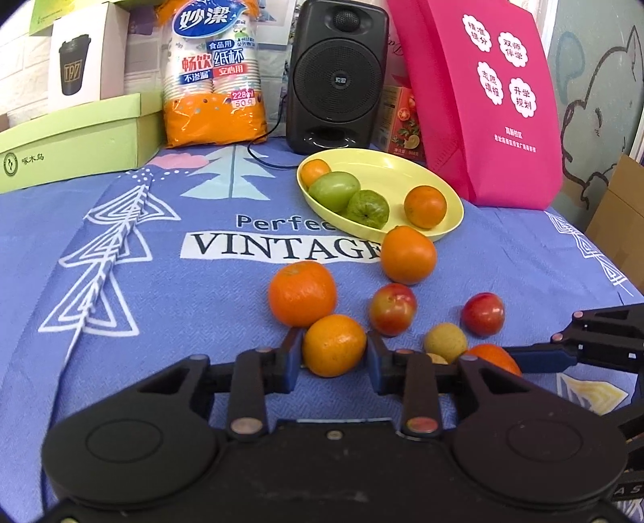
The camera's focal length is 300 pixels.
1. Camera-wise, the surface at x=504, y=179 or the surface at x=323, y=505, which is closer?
the surface at x=323, y=505
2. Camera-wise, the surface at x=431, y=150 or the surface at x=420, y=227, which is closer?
the surface at x=420, y=227
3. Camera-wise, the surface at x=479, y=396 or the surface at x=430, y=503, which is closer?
the surface at x=430, y=503
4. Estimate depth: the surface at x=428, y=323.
~193 mm
